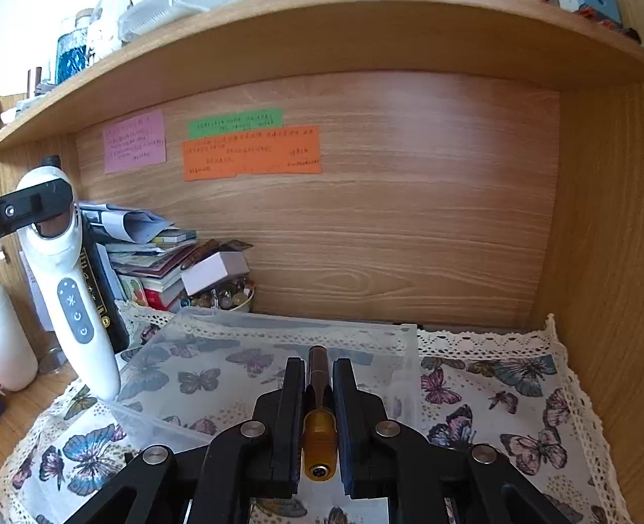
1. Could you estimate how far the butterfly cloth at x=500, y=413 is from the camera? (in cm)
around 24.7 cm
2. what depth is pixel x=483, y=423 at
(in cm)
around 24.3 cm
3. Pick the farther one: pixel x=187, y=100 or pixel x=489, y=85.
pixel x=187, y=100
